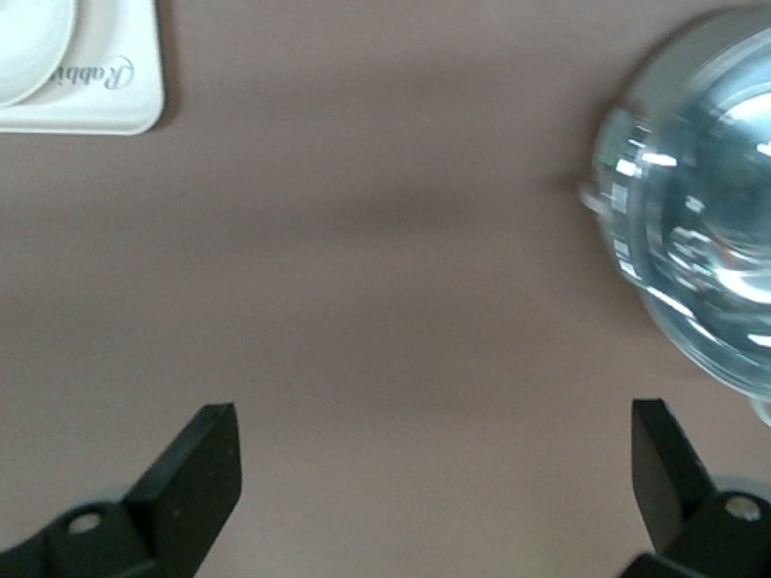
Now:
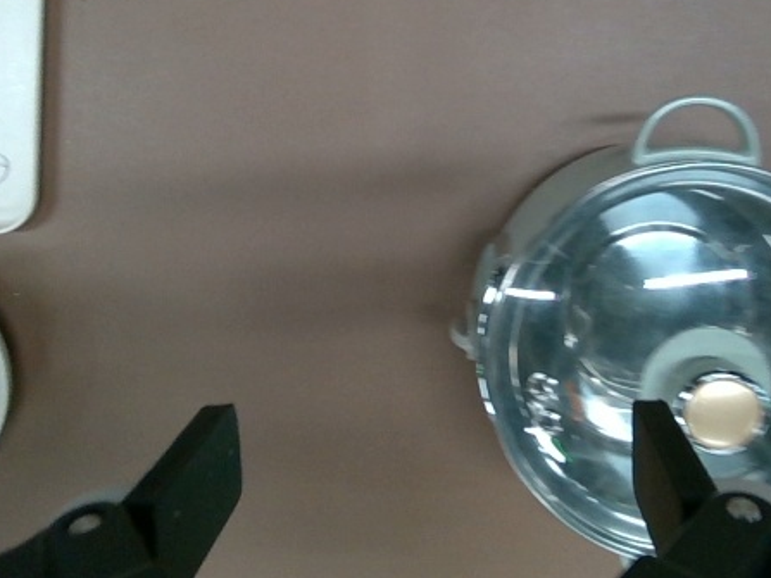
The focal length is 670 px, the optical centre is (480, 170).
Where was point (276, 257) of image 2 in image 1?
[397, 140]
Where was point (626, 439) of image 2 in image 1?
[756, 296]
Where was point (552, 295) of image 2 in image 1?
[675, 162]
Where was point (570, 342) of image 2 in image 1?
[697, 207]
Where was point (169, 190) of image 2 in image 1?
[288, 80]
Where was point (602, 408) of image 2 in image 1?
[731, 267]
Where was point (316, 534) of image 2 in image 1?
[450, 393]
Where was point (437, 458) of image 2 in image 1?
[561, 322]
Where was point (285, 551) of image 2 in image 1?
[422, 409]
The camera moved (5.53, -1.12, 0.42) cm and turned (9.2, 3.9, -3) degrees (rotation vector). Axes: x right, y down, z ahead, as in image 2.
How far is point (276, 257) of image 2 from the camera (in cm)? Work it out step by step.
Match in image 1: (397, 140)
Lens distortion: small
Corrected for the turn = (397, 140) rotated by (-9.2, -3.9, 3) degrees = (348, 243)
Shift in x = 348 - 276 = 72 px
Pixels from centre = 348 - 480 = -132 px
Depth = (focal length * move right - pixels from centre * move ahead) / shift = (670 * 5.53 - (-132) * 0.42) / 72 = (3705.1 - (-55.44)) / 72 = 3760.54 / 72 = 52.2 cm
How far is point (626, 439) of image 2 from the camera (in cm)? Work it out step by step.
Match in image 1: (756, 296)
Lens distortion: small
Corrected for the turn = (756, 296) rotated by (-9.2, -3.9, 3) degrees = (705, 421)
Shift in x = 705 - 626 = 79 px
Pixels from centre = 705 - 480 = 225 px
Depth = (focal length * move right - pixels from centre * move ahead) / shift = (670 * 5.53 - 225 * 0.42) / 79 = (3705.1 - 94.5) / 79 = 3610.6 / 79 = 45.7 cm
